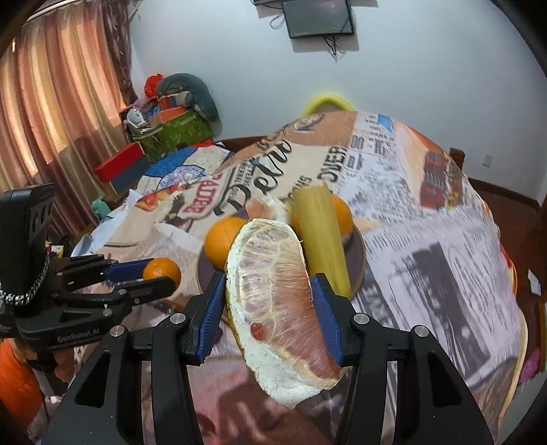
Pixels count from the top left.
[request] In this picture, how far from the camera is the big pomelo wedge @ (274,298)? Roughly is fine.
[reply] 106 mm
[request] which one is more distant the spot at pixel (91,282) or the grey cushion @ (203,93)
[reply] The grey cushion @ (203,93)
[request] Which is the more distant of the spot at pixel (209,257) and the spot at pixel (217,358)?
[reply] The spot at pixel (209,257)
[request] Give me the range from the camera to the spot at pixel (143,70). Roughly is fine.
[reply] 1401 mm
